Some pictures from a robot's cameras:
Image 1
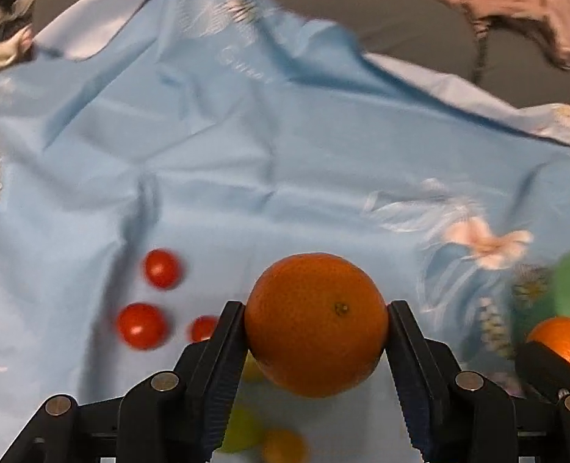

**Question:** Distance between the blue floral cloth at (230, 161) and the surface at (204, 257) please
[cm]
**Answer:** around 9.1 cm

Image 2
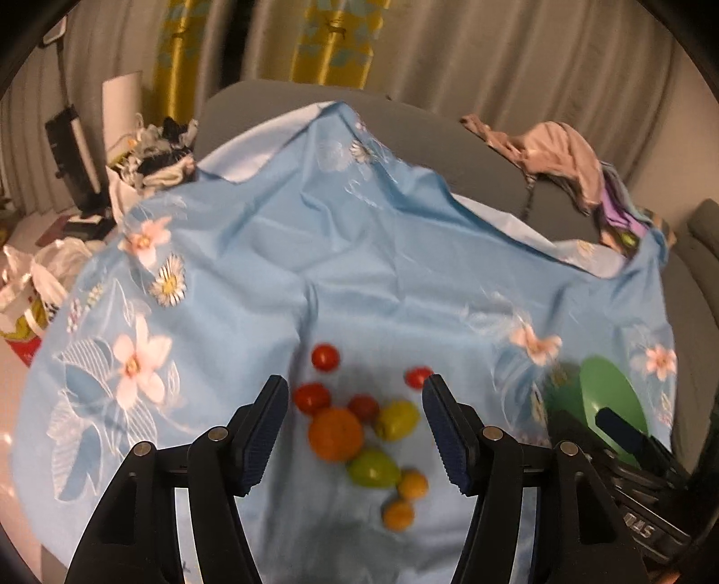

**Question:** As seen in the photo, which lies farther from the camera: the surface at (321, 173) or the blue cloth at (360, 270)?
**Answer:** the surface at (321, 173)

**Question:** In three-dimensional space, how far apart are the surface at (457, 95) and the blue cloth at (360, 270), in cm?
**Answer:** around 85.7 cm

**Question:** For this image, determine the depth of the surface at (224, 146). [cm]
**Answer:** around 44.6 cm

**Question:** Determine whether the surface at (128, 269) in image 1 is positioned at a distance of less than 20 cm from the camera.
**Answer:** nope

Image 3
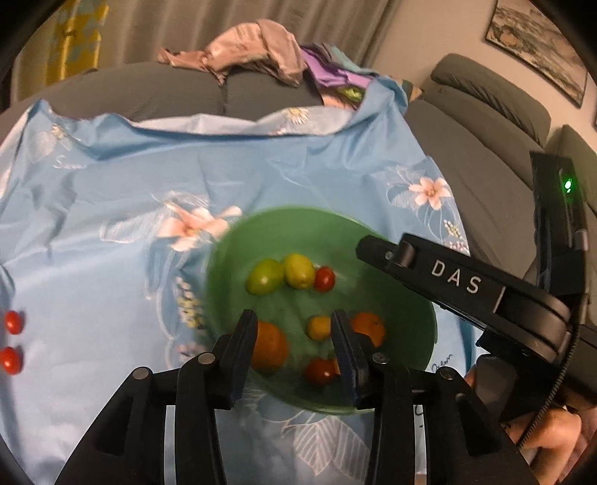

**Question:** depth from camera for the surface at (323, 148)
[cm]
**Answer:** around 50.9 cm

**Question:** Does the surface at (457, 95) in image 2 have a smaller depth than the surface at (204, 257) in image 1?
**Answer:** nope

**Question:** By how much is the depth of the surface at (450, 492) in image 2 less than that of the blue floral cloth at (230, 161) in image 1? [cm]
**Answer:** 12.0 cm

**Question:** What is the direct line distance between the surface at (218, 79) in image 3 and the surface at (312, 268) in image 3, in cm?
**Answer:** around 50.1 cm

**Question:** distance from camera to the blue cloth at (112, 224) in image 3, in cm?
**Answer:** around 20.5 cm

